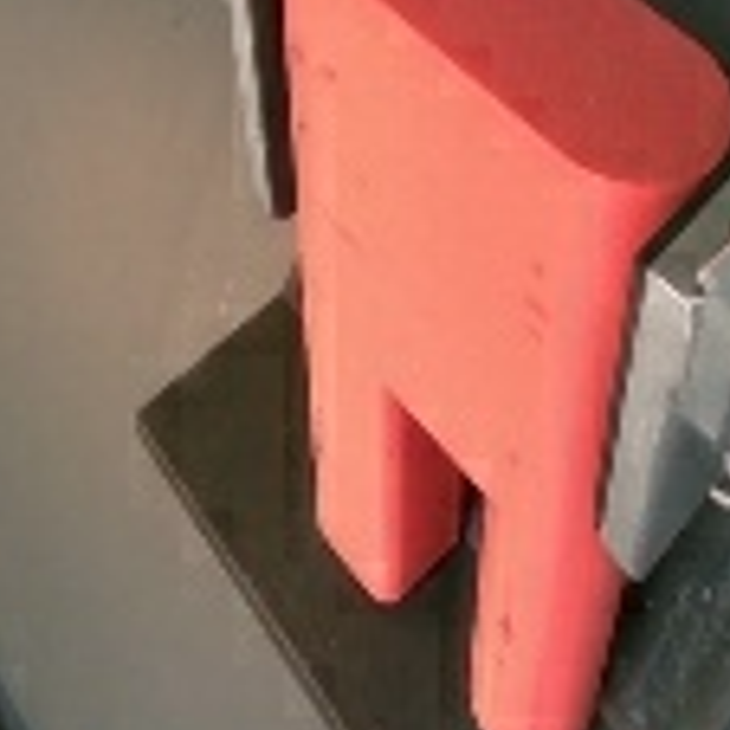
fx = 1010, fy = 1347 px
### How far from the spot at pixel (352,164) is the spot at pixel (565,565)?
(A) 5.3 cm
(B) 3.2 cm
A

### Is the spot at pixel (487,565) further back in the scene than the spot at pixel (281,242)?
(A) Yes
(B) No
B

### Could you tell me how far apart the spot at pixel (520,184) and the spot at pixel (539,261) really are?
0.7 cm

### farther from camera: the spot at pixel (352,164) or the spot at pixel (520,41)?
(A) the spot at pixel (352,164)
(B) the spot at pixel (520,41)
A

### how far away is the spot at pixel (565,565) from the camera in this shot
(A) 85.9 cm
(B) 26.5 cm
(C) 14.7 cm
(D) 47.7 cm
C

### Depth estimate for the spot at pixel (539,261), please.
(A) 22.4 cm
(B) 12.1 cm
B

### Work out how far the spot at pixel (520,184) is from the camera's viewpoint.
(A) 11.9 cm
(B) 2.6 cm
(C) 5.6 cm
A

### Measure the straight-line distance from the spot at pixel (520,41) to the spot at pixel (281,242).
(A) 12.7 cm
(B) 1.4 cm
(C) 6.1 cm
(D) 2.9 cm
A

